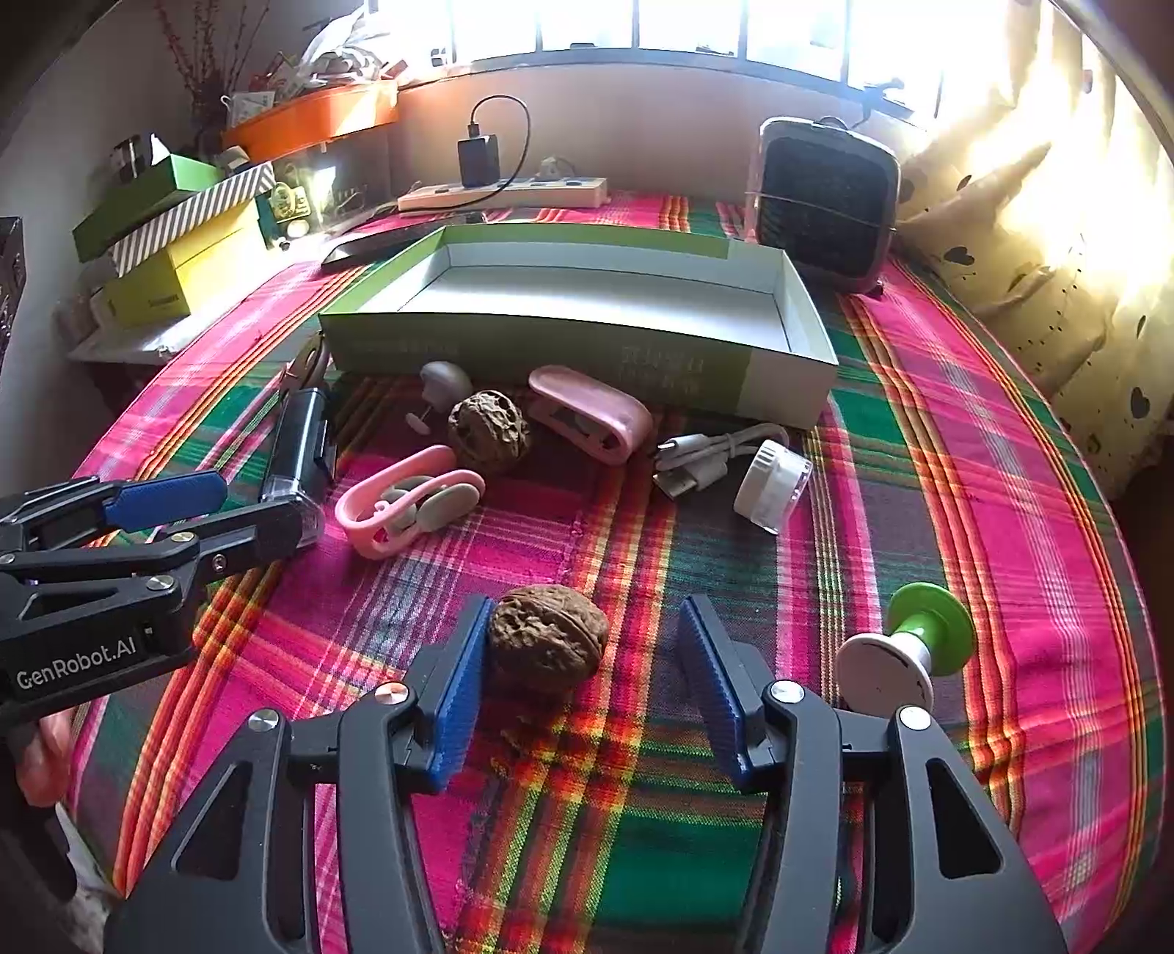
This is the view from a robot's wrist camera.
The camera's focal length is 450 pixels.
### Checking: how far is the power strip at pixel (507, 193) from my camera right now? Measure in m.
0.429 meters

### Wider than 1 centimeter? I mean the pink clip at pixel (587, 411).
yes

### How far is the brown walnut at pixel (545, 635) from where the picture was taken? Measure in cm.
10.3 centimeters

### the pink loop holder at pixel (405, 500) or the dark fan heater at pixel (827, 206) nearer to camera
the pink loop holder

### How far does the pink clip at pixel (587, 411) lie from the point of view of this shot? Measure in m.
0.154 meters

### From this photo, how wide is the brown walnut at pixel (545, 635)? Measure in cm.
2.8 centimeters

